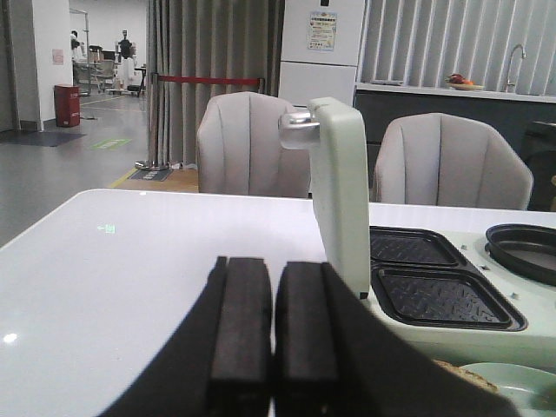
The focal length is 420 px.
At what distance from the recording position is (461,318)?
41.2cm

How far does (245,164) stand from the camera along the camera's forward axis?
5.816 feet

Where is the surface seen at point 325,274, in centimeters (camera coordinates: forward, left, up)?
(10.4, -1.1, -2.1)

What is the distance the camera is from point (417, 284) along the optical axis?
47.0 centimetres

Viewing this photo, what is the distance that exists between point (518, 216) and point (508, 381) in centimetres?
62.0

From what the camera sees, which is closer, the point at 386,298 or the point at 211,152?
the point at 386,298

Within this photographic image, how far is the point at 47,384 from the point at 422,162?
125.9cm

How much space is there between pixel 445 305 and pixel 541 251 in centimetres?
24.9

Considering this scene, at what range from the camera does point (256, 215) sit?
807mm

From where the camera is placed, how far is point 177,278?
0.559 metres

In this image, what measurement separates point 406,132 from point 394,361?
139.8 cm

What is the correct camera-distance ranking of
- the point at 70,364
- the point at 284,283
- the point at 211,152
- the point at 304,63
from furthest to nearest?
1. the point at 304,63
2. the point at 211,152
3. the point at 70,364
4. the point at 284,283

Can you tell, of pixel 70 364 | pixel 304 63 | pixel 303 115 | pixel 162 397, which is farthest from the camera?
pixel 304 63

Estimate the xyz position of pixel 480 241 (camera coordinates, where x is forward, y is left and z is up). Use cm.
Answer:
(59.0, -27.8, -7.2)

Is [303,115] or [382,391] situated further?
[303,115]

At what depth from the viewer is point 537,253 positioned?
58.0 centimetres

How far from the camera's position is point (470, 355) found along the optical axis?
1.299 feet

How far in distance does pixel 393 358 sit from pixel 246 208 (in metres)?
0.778

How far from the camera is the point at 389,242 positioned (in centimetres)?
58.2

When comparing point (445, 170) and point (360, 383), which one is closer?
point (360, 383)

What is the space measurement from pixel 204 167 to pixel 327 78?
1.881 m

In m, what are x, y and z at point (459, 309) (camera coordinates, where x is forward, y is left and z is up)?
(0.427, -0.180, -0.120)

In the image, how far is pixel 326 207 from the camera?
0.395 meters
